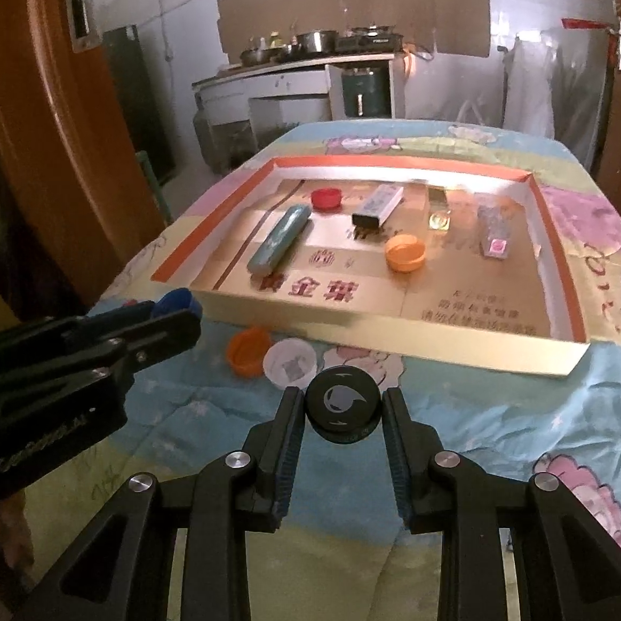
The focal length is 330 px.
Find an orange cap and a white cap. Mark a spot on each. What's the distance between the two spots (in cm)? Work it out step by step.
Orange cap: at (248, 352), depth ≈ 19.5 cm
White cap: at (291, 363), depth ≈ 18.5 cm
Difference in the image plane ≈ 2.9 cm
Depth difference = 19.5 - 18.5 = 1.0 cm
Straight-line distance = √(difference in the image plane² + depth difference²) = √(2.9² + 1.0²) = 3.1 cm
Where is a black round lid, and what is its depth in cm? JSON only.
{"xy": [344, 403], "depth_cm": 11.8}
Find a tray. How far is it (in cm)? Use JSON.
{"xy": [459, 355], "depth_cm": 17.5}
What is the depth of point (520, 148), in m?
0.427
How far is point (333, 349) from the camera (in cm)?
19.8
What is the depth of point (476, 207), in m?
0.290
